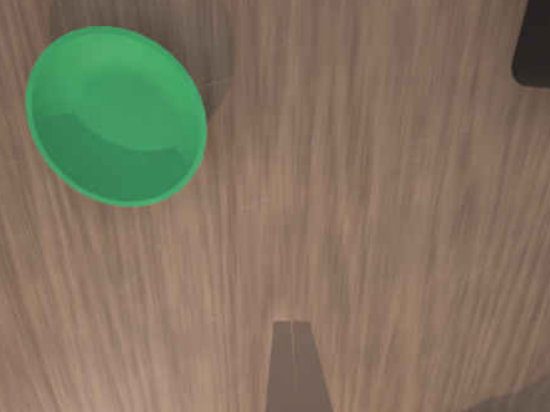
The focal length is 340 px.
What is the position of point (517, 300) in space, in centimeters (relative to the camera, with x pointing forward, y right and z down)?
(24.3, 17.0, 6.7)

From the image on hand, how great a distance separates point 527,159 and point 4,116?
0.973 ft

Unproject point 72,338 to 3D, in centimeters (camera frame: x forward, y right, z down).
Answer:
(24.3, -14.4, 9.4)

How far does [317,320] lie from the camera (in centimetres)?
24.4

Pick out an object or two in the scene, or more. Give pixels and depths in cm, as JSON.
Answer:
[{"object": "bowl", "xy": [116, 116], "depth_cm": 18.3}]

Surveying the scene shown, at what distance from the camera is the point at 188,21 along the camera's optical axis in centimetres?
17.1

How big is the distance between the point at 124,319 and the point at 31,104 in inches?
5.82

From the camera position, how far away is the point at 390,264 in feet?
0.750

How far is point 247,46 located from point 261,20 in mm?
14

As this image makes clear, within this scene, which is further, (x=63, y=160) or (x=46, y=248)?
(x=46, y=248)

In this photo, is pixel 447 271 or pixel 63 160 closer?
pixel 63 160

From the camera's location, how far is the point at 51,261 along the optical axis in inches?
8.63

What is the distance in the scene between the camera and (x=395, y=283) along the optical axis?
0.769 feet

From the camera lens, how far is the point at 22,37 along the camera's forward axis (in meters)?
0.171

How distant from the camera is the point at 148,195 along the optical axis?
0.190m

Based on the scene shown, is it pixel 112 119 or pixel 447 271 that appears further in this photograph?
pixel 447 271

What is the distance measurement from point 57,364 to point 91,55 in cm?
22.0

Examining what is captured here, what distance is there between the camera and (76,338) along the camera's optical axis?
0.798 feet
